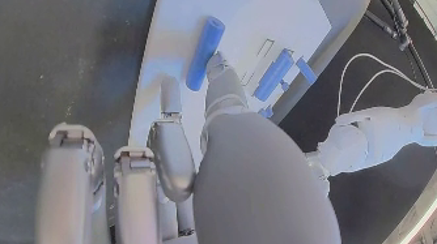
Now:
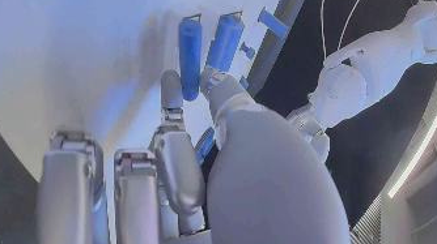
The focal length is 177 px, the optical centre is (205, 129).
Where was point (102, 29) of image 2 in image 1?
[232, 17]
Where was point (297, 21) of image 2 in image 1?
[320, 78]
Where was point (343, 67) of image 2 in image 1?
[351, 127]
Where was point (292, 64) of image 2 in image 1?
[306, 116]
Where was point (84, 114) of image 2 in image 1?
[194, 62]
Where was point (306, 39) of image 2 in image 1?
[323, 98]
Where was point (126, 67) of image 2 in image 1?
[227, 49]
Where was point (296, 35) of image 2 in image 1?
[315, 92]
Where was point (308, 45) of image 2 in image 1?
[323, 103]
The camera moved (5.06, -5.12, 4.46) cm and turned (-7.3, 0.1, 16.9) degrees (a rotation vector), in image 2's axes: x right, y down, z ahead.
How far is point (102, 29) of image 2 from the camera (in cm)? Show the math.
Match in image 1: (232, 17)
Lens distortion: too large to triangulate
Estimated depth ≈ 7.8 cm
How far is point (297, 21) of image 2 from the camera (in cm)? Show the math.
Match in image 1: (320, 78)
Lens distortion: too large to triangulate
Estimated depth ≈ 59.8 cm
